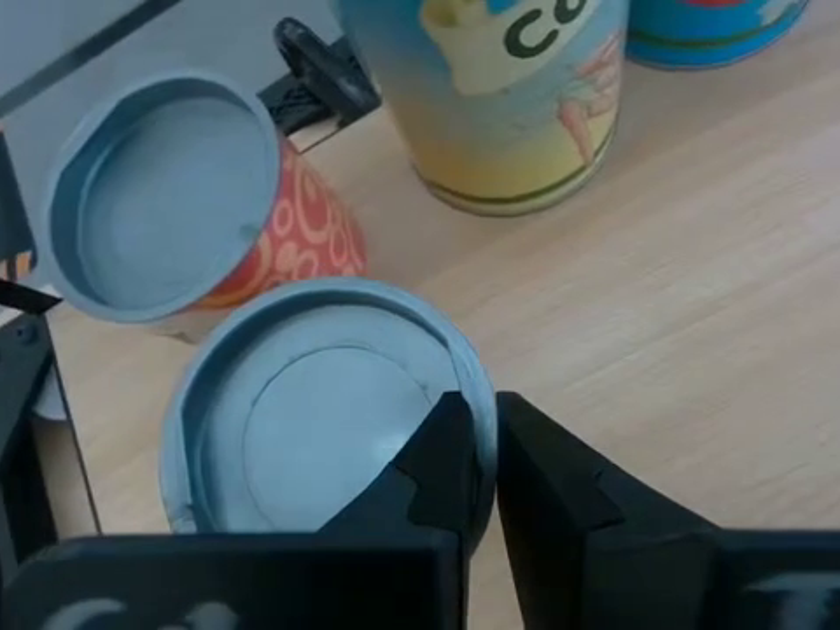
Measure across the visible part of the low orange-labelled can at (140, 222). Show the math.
True size ≈ 6.7 cm
Endpoints: (48, 260), (303, 158)
Size in pixels = √((303 − 48)² + (260 − 158)²) = 275 px
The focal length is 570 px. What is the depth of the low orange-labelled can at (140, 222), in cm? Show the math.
Depth = focal length × true size ÷ size in pixels = 570 × 6.7 ÷ 275 = 13.9 cm
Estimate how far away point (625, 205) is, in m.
0.170
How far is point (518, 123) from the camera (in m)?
0.141
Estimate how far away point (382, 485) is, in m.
0.069
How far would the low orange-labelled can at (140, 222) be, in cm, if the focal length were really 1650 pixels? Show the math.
Depth = focal length × true size ÷ size in pixels = 1650 × 6.7 ÷ 275 = 40.2 cm
